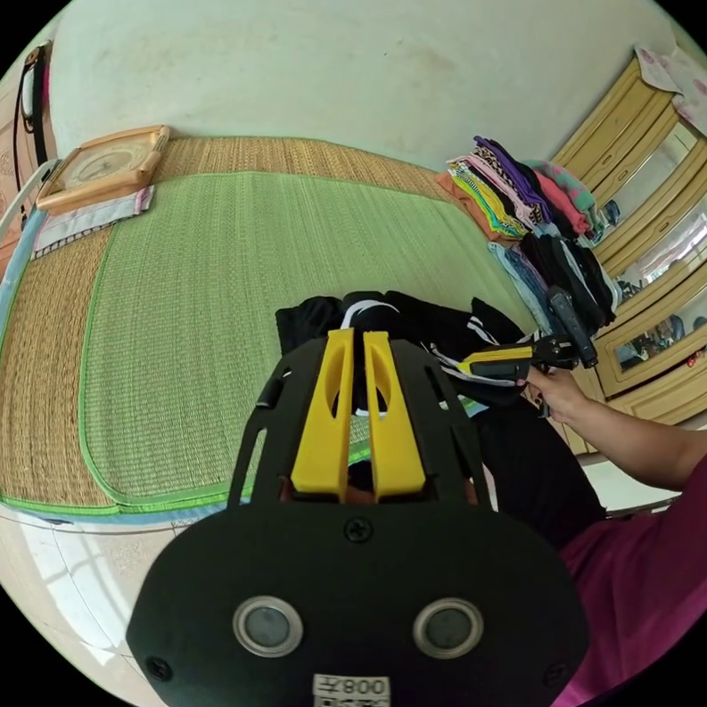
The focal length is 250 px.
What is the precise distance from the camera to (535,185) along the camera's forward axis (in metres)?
0.770

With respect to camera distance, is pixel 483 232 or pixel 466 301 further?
pixel 483 232

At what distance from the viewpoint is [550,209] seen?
0.862m

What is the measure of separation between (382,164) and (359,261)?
0.727 meters

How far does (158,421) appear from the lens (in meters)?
0.345

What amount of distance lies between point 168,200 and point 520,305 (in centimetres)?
129.5

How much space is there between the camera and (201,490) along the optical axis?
32.8 centimetres

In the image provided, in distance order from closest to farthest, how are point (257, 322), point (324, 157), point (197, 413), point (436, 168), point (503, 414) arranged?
point (197, 413)
point (257, 322)
point (503, 414)
point (324, 157)
point (436, 168)

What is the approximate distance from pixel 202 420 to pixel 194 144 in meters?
0.996

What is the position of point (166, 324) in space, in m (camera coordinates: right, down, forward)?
(-0.370, -0.052, 0.414)

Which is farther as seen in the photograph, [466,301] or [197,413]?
[466,301]

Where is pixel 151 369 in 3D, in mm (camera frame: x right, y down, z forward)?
(-371, 34, 372)

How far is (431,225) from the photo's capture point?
874 millimetres

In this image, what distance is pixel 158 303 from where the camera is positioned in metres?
0.421

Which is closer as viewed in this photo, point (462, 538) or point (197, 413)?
point (462, 538)

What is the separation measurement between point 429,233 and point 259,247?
2.015 feet

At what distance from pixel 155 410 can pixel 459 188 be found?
4.889 feet

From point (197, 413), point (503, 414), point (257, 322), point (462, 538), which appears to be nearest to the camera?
point (462, 538)

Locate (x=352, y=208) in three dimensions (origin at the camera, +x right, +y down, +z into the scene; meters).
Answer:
(-0.004, -0.481, 0.750)

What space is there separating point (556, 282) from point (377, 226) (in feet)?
2.417

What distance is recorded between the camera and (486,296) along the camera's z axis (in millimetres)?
800

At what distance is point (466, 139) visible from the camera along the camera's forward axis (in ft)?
3.300

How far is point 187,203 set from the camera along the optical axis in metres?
0.533
